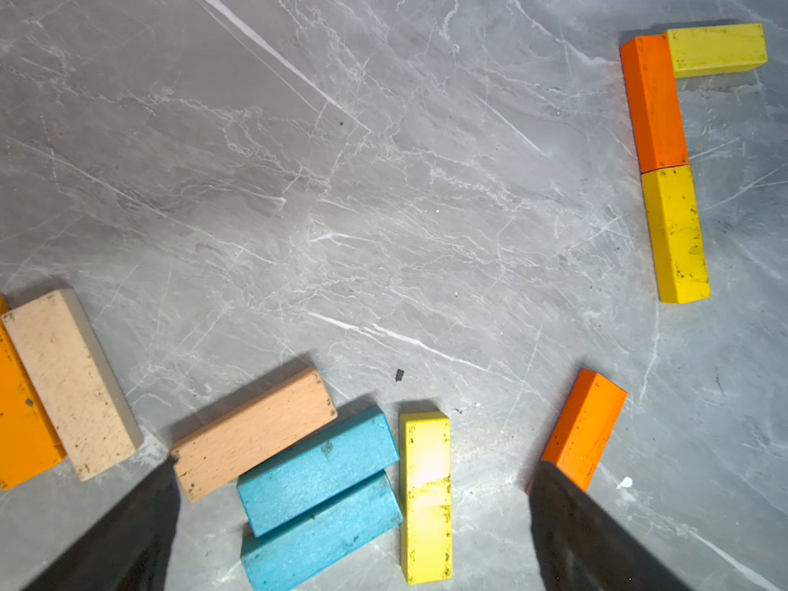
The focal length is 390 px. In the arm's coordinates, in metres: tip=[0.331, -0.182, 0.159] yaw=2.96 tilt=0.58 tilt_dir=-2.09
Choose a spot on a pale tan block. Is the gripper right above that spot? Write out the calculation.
Pale tan block: at (55, 341)
Going straight down, the gripper lands at: (310, 377)
Offset right in the picture: about -0.128 m
Offset up in the picture: about 0.022 m
Picture right, in the arm's axes = (cos(yaw), sin(yaw)) = (cos(2.96), sin(2.96)) = (-0.984, 0.181)
Picture up, in the arm's axes = (-sin(yaw), cos(yaw)) = (-0.181, -0.984)
Move = offset right * picture right + offset up * picture up = -0.128 * (-0.984, 0.181) + 0.022 * (-0.181, -0.984) = (0.122, -0.045) m
New position = tip + move = (0.331, -0.182) + (0.122, -0.045) = (0.453, -0.227) m
Distance to move = sqrt(0.122^2 + (-0.045)^2) = 0.130 m
Lined up (within 0.02 m)? 0.130 >= 0.02, so no
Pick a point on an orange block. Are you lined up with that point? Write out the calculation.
Orange block: at (5, 411)
Going straight down, the gripper lands at: (310, 377)
Offset right in the picture: about -0.149 m
Offset up in the picture: about -0.009 m
Picture right, in the arm's axes = (cos(yaw), sin(yaw)) = (cos(2.96), sin(2.96)) = (-0.984, 0.181)
Picture up, in the arm's axes = (-sin(yaw), cos(yaw)) = (-0.181, -0.984)
Move = offset right * picture right + offset up * picture up = -0.149 * (-0.984, 0.181) + (-0.009) * (-0.181, -0.984) = (0.148, -0.018) m
New position = tip + move = (0.331, -0.182) + (0.148, -0.018) = (0.479, -0.200) m
Distance to move = sqrt(0.148^2 + (-0.018)^2) = 0.149 m
Lined up (within 0.02 m)? 0.149 >= 0.02, so no
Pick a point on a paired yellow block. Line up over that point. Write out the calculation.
Paired yellow block: at (425, 428)
Going straight down, the gripper lands at: (310, 377)
Offset right in the picture: about 0.070 m
Offset up in the picture: about -0.032 m
Picture right, in the arm's axes = (cos(yaw), sin(yaw)) = (cos(2.96), sin(2.96)) = (-0.984, 0.181)
Picture up, in the arm's axes = (-sin(yaw), cos(yaw)) = (-0.181, -0.984)
Move = offset right * picture right + offset up * picture up = 0.070 * (-0.984, 0.181) + (-0.032) * (-0.181, -0.984) = (-0.063, 0.044) m
New position = tip + move = (0.331, -0.182) + (-0.063, 0.044) = (0.268, -0.138) m
Distance to move = sqrt((-0.063)^2 + 0.044^2) = 0.077 m
Lined up to begin with (within 0.02 m)? 0.077 >= 0.02, so no
